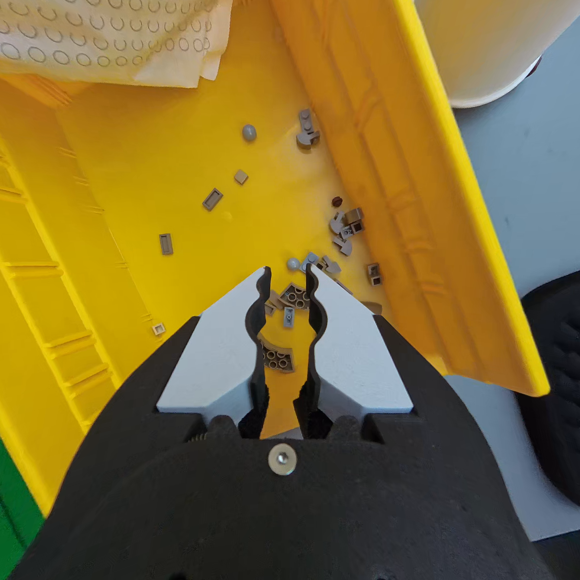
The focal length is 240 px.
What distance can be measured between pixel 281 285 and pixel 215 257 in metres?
0.057

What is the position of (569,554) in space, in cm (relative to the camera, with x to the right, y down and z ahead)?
(27.8, 26.2, 24.1)

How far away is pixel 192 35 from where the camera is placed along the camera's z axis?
15.1 centimetres

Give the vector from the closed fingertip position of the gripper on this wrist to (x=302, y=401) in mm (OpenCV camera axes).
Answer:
(11, 102, 38)

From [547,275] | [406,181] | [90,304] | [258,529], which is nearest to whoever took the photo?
[258,529]

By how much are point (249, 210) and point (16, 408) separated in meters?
0.166

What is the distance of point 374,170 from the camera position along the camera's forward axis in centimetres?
13.2

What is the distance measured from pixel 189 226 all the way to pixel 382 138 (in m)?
0.146

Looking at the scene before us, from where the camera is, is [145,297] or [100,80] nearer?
[100,80]

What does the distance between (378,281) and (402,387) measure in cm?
12.2

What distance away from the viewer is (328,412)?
0.239 feet

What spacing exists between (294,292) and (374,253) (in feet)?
0.214

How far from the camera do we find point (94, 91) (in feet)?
0.607

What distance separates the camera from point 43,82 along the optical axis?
0.555 ft

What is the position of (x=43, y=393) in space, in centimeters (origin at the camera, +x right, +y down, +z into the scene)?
(-12.3, 5.1, 12.1)

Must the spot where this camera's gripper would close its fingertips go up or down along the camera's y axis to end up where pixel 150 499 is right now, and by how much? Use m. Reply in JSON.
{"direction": "down", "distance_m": 0.053}

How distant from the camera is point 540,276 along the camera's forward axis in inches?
7.09

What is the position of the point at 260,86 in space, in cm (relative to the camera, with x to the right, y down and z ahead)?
(-2.2, -14.8, 17.7)

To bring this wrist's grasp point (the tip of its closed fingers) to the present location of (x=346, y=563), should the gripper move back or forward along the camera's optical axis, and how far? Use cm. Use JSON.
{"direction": "back", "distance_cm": 11.5}

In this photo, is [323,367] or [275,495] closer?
[275,495]

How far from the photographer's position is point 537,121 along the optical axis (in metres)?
0.169

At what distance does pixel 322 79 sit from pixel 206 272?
5.87 inches

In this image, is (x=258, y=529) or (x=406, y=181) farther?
(x=406, y=181)

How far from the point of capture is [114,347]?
6.37 inches

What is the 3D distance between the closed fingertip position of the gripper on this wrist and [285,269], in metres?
0.037

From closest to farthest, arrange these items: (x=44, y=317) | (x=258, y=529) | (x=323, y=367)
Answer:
(x=258, y=529)
(x=323, y=367)
(x=44, y=317)

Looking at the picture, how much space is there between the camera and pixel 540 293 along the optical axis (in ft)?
0.571
